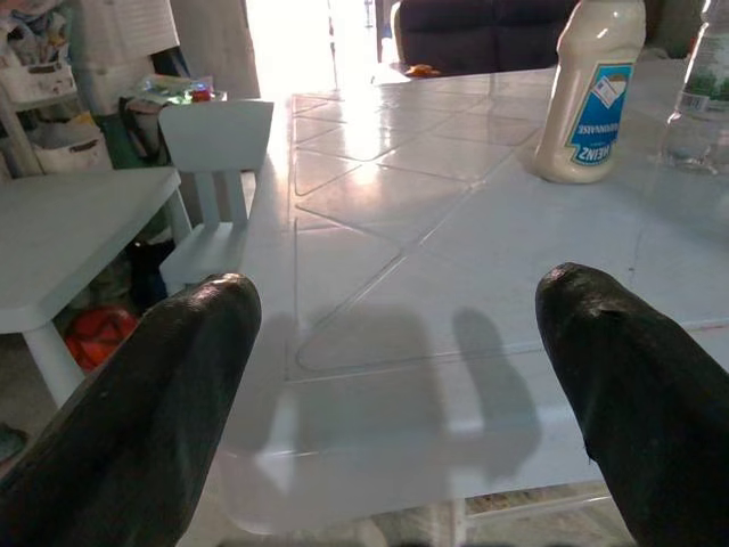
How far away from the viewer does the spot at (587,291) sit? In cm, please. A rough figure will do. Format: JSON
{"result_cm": 9}
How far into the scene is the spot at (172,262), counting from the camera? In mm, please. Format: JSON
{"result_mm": 1139}
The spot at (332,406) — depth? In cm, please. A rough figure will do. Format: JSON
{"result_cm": 16}
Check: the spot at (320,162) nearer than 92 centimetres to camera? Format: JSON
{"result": true}
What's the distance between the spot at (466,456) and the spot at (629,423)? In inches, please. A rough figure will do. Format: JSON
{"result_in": 4}
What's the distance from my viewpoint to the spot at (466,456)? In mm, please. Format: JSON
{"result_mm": 155}
